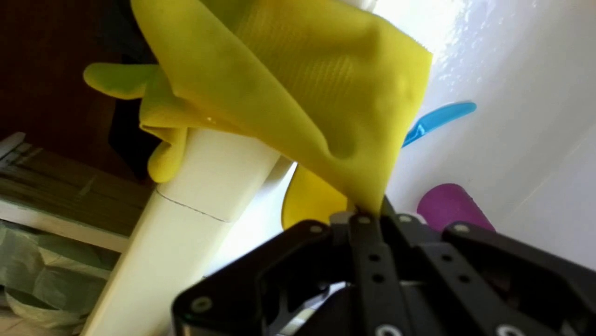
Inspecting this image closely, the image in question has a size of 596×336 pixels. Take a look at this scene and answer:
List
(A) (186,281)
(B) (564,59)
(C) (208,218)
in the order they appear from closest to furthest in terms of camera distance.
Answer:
(C) (208,218) → (A) (186,281) → (B) (564,59)

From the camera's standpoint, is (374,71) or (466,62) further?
(466,62)

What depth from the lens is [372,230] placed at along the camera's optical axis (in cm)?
12.0

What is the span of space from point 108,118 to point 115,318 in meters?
0.979

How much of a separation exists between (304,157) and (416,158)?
334mm

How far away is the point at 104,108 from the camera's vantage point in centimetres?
104.9

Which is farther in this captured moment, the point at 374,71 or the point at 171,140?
the point at 171,140

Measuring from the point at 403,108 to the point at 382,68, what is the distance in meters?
0.020

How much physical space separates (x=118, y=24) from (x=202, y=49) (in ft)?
2.893

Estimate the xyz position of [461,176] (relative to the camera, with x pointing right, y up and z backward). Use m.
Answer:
(0.221, -0.009, -0.469)

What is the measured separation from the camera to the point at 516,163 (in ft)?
1.549

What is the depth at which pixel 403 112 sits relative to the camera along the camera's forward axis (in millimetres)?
149

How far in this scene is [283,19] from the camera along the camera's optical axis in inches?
6.20

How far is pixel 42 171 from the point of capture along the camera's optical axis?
14.24 inches

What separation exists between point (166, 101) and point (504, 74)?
405 mm

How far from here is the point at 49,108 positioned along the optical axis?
102.6 cm

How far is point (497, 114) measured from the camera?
1.421ft

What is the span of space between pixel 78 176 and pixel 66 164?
0.87 inches

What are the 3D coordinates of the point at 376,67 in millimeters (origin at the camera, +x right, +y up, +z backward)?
(33, 44, -150)

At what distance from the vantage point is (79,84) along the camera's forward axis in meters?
1.007

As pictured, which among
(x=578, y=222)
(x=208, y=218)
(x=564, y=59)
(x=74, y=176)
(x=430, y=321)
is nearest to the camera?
(x=430, y=321)

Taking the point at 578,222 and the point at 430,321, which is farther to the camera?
the point at 578,222

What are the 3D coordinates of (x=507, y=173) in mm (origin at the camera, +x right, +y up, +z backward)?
(289, -6, -477)
